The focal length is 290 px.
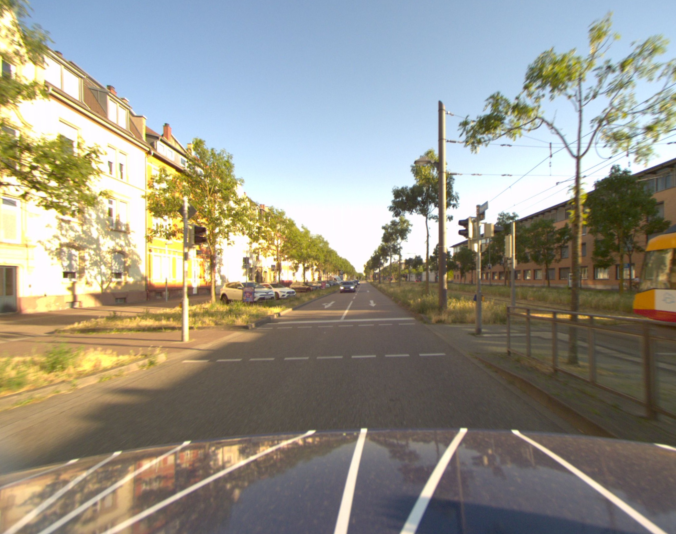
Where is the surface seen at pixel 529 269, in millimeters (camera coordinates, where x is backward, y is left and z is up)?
(-55906, -38793, -438)

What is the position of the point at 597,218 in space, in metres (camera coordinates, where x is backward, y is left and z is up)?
(-15.29, -14.59, 2.69)

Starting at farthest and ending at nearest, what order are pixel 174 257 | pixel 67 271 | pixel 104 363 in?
pixel 174 257 > pixel 67 271 > pixel 104 363

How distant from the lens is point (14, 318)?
50.3 ft

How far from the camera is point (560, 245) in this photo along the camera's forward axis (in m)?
39.2

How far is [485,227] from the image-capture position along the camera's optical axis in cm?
771

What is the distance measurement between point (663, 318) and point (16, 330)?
888 inches

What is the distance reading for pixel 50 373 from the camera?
5141 millimetres

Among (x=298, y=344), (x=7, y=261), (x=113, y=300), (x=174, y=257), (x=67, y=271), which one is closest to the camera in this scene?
(x=298, y=344)

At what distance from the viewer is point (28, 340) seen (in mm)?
10532

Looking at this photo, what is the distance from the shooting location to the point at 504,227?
27728 millimetres

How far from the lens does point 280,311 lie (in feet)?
50.6

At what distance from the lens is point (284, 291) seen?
2511cm

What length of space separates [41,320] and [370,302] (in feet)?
55.2

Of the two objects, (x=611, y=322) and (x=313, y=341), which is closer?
(x=313, y=341)

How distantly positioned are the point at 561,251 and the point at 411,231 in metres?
34.6

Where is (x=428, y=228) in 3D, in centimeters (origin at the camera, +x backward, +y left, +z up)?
(-1642, -524, 219)

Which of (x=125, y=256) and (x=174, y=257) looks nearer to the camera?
(x=125, y=256)

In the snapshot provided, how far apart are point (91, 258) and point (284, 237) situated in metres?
16.1

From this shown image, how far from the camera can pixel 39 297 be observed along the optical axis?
16841 millimetres

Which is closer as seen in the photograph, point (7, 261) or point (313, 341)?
point (313, 341)

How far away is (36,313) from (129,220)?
346 inches

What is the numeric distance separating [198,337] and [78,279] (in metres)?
14.8
